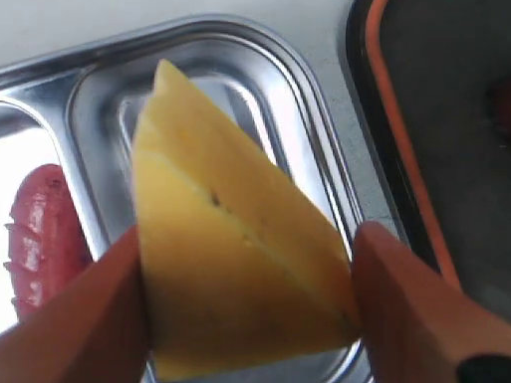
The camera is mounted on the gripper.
(1) I need the distance from the fingertips to the yellow cheese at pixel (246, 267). Give it in inches.
Solution: That's about 1 inch.
(2) I need the distance from the fingertips to the red sausage. Give it in inches.
Solution: Roughly 4 inches.
